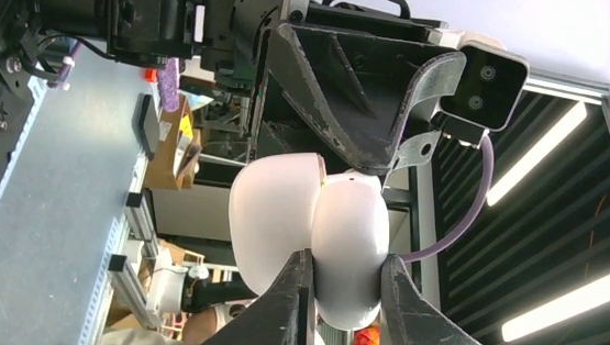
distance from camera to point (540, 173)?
about 313.4 cm
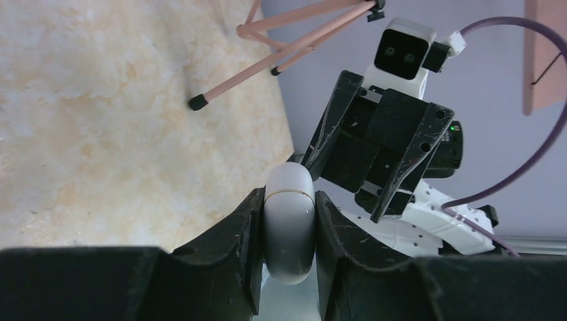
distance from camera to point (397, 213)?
about 24.9 cm
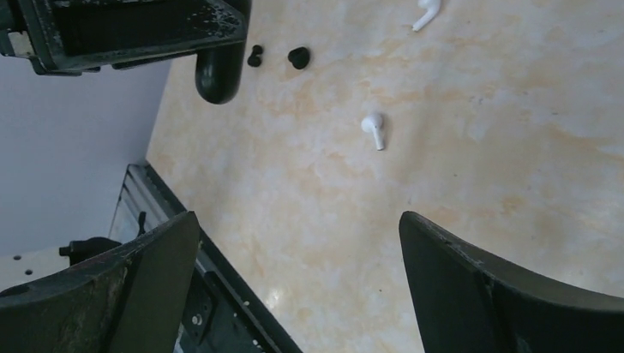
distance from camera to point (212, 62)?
about 18.7 cm
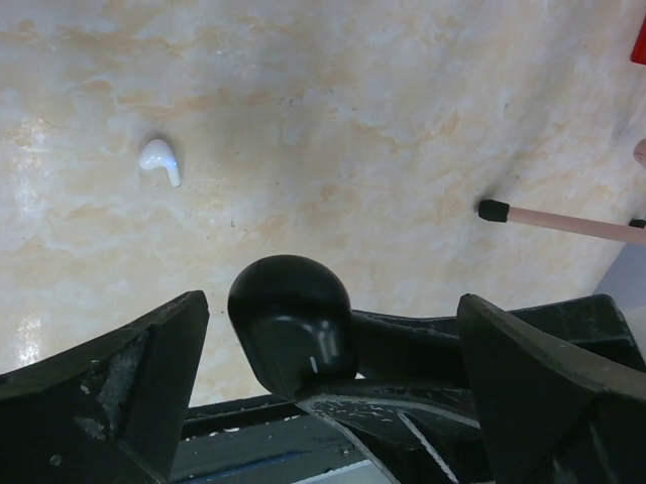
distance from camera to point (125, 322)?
about 29.8 cm
